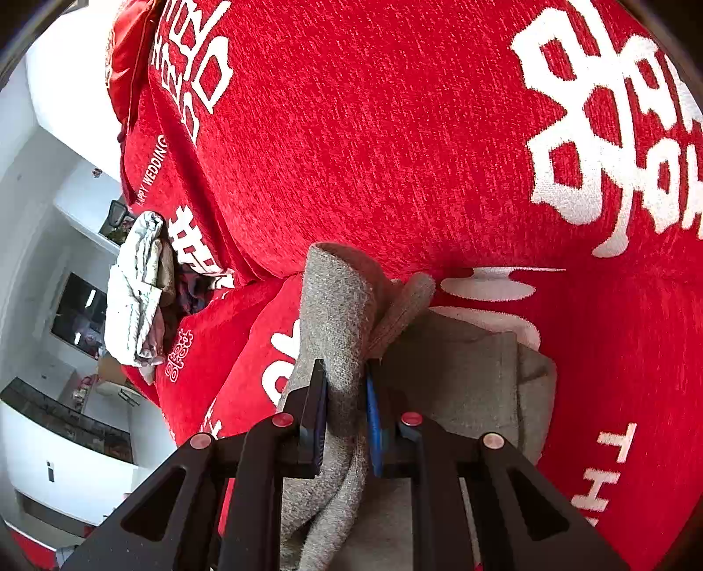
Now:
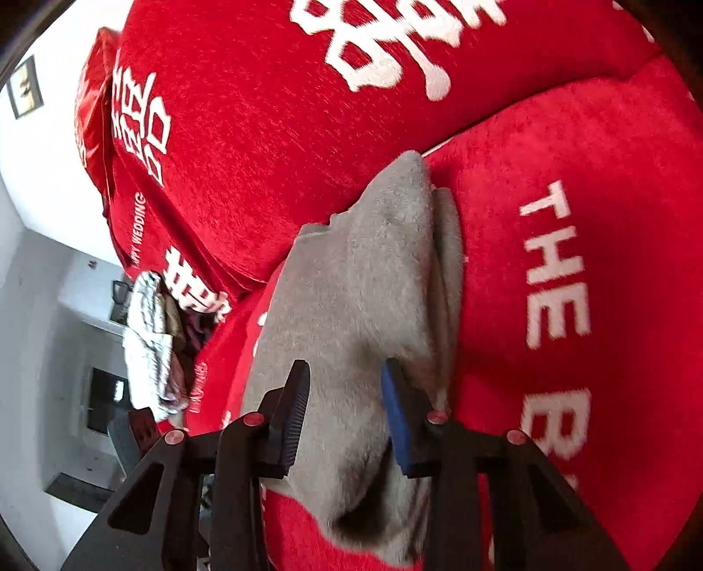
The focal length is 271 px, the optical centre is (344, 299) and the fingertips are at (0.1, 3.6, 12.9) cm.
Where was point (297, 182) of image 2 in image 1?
[387, 242]
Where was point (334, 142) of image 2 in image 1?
[463, 232]
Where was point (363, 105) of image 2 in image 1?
[528, 221]
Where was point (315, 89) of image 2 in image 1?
[488, 166]
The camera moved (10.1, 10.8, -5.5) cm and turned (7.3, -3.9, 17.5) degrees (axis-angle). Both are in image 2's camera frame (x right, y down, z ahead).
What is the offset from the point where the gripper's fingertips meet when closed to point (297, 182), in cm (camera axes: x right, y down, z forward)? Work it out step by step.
In image 1: (387, 242)
Lens distortion: small
With the camera's turn undone = (387, 242) rotated by (-7.3, 3.9, -17.5) degrees = (391, 263)
Shift in x = 391 - 297 = 94 px
Pixels from centre = 391 - 344 = 47 px
Depth = (focal length * move right - pixels from centre * move ahead) / shift = (271 * 10.1 - 47 * (-5.5)) / 94 = (2737.1 - (-258.5)) / 94 = 2995.6 / 94 = 31.9 cm
Right of the camera ~ -6.0 cm
Down from the camera ~ -15.0 cm
Offset = (right, down, depth) - fingertips = (-6.0, -15.0, 31.9) - (0.1, 3.6, 12.9) = (-6.1, -18.6, 19.0) cm
Between the fingers? no
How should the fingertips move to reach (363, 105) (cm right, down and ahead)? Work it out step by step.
In image 1: (528, 221)
Lens distortion: too large to triangulate
Depth ~ 20.5 cm
Right of the camera ~ 1.7 cm
Down from the camera ~ -18.1 cm
Offset = (right, down, depth) - fingertips = (1.7, -18.1, 20.5) - (0.1, 3.6, 12.9) = (1.6, -21.7, 7.6) cm
Between the fingers? no
